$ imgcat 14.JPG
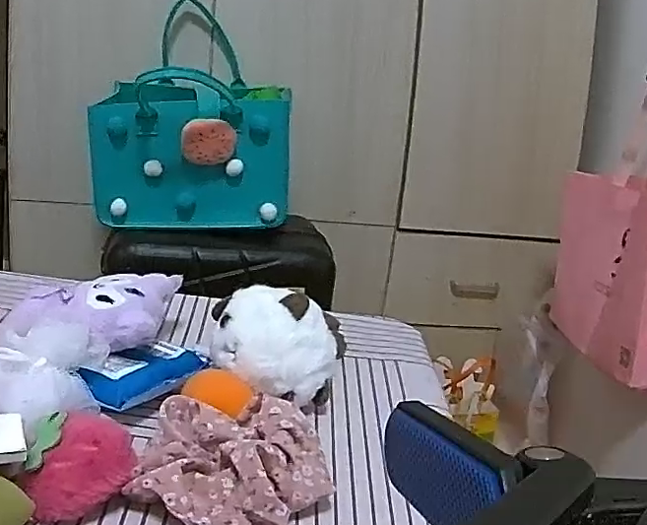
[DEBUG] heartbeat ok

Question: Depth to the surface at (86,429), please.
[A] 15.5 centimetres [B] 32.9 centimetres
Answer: [B]

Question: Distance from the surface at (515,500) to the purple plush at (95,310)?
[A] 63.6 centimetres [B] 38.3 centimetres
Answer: [B]

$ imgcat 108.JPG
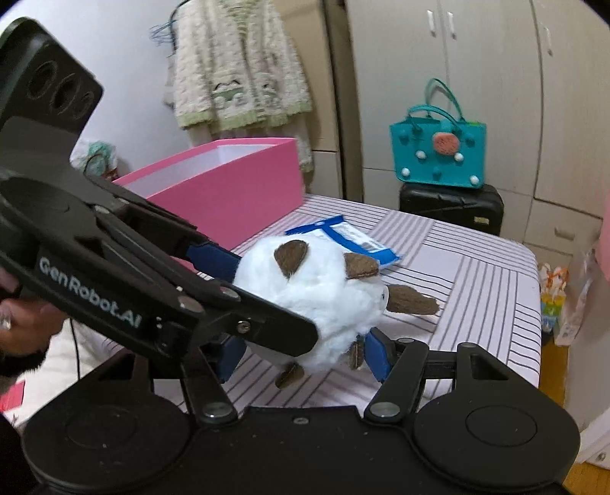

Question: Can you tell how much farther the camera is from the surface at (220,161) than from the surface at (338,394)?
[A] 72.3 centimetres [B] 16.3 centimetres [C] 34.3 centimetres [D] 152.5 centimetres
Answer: [C]

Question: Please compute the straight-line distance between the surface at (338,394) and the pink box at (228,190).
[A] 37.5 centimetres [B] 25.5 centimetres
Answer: [B]

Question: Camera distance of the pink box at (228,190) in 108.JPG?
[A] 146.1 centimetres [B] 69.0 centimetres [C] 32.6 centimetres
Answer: [C]

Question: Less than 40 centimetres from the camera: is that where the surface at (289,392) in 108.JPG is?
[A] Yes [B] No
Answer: [A]

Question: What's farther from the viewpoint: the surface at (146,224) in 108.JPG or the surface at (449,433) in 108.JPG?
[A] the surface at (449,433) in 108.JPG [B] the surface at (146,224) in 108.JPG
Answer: [B]

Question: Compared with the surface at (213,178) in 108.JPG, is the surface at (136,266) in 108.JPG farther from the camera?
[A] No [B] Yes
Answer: [A]

